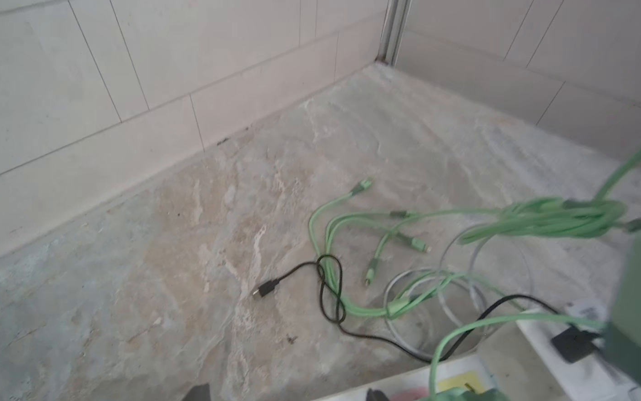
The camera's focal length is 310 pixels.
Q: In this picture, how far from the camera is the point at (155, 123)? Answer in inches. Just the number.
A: 15.7
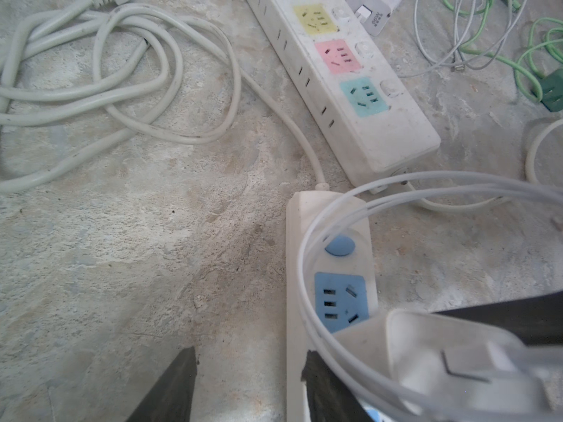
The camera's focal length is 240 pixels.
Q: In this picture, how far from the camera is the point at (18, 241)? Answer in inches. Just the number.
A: 4.8
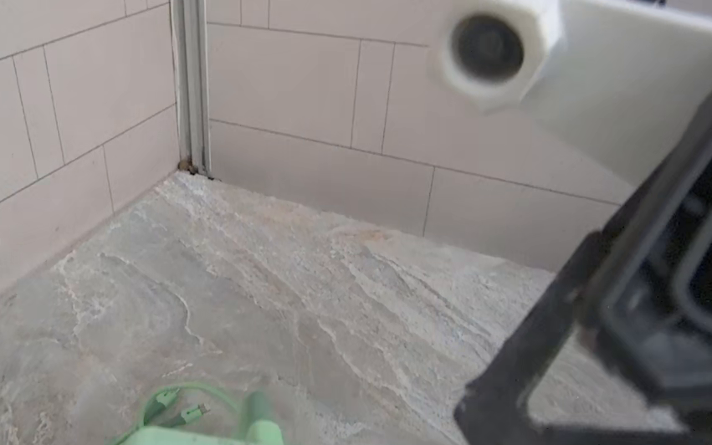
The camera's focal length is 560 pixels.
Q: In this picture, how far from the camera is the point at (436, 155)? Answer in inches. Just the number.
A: 26.4
